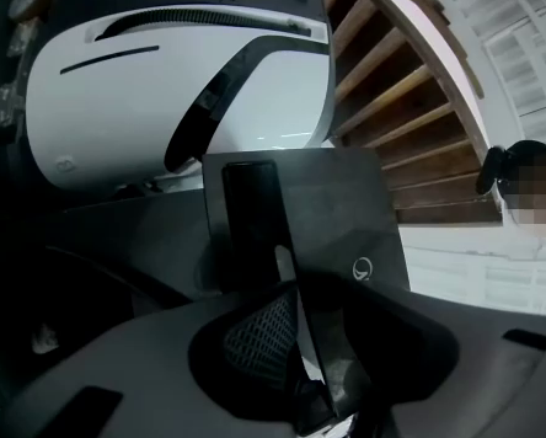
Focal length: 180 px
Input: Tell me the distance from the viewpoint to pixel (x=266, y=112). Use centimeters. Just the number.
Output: 41.9
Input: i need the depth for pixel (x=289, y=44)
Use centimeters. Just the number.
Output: 35.2
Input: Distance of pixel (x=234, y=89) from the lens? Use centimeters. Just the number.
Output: 36.4
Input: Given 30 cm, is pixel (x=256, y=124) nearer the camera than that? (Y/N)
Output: N.
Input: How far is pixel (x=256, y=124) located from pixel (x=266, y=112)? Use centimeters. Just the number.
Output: 3.9
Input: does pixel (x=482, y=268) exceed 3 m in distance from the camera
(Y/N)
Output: N.
